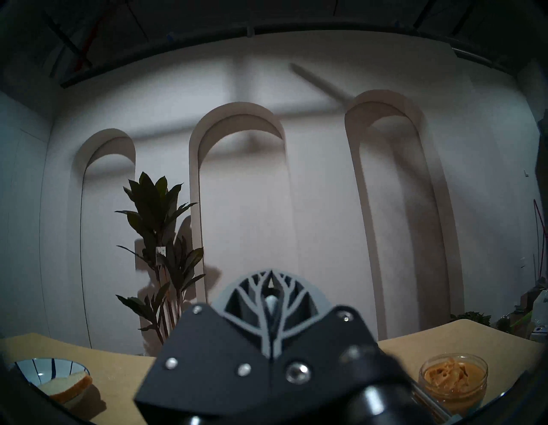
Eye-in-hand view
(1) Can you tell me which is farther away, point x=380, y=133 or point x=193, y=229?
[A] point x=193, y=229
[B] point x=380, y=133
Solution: [B] point x=380, y=133
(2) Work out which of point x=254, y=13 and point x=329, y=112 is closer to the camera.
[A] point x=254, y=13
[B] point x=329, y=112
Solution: [B] point x=329, y=112
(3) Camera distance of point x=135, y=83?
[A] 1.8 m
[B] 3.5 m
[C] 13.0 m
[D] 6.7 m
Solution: [A] 1.8 m
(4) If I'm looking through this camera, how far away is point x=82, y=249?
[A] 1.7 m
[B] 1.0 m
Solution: [A] 1.7 m
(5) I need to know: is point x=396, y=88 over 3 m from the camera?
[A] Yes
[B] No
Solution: [B] No
